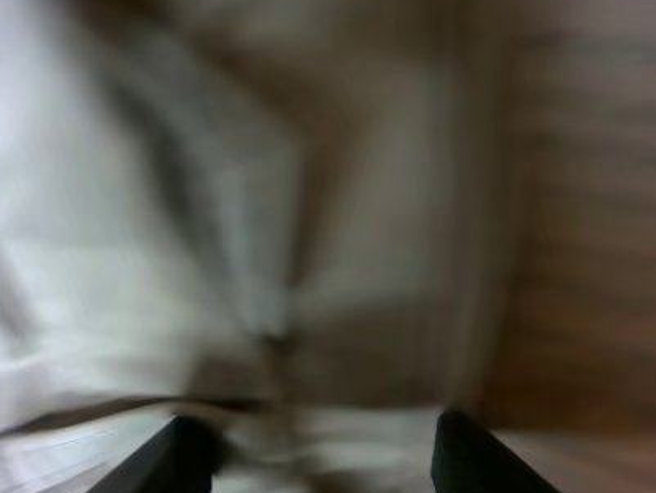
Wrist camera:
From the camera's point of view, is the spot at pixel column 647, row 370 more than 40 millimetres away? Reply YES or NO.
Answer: YES
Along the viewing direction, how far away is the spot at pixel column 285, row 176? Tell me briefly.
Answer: Looks like 86 millimetres.
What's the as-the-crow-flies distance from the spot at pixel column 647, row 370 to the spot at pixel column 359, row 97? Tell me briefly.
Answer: 67 millimetres or so.
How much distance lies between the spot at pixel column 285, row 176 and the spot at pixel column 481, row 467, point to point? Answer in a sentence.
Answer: The distance is about 52 millimetres.
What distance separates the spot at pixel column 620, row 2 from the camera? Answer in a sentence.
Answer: It's about 76 millimetres away.
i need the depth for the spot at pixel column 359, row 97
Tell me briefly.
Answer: Looks like 81 millimetres.
